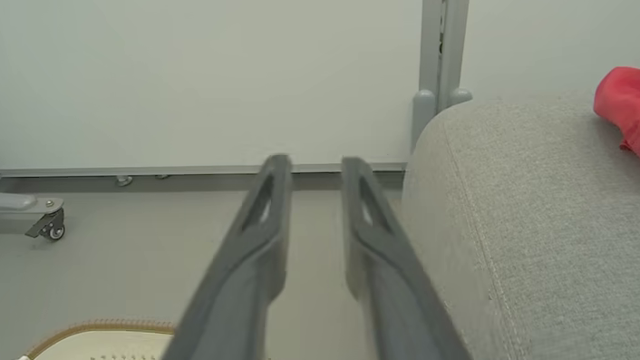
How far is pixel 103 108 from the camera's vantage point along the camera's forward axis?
877 millimetres

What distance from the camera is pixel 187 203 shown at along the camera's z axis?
969 mm

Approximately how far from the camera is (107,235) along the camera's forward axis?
0.898 m

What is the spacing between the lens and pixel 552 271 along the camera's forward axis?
309 millimetres

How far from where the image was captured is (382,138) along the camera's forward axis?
34.82 inches

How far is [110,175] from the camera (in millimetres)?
973

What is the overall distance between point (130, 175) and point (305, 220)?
44.8 centimetres

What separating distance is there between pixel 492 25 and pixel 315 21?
1.003ft

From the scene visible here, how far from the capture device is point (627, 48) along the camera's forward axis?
755mm

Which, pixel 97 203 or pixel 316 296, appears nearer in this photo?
pixel 316 296

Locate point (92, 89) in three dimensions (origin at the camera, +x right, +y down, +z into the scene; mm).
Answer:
(-457, -180, 852)

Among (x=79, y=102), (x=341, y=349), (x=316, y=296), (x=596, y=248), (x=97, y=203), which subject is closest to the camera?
(x=596, y=248)

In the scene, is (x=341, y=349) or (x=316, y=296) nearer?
(x=341, y=349)

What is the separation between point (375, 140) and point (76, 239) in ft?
2.095

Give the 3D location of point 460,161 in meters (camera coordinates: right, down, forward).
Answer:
(0.139, -0.018, 0.448)

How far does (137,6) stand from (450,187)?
2.108ft

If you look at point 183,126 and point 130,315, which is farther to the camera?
point 183,126

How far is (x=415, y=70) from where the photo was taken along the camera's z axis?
2.637 ft

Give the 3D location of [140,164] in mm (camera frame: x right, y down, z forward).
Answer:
(-389, -33, 949)

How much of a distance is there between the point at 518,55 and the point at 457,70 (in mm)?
106

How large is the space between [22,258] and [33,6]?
0.486 m

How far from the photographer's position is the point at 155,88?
846 millimetres

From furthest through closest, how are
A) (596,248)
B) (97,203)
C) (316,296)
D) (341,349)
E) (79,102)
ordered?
(97,203)
(79,102)
(316,296)
(341,349)
(596,248)
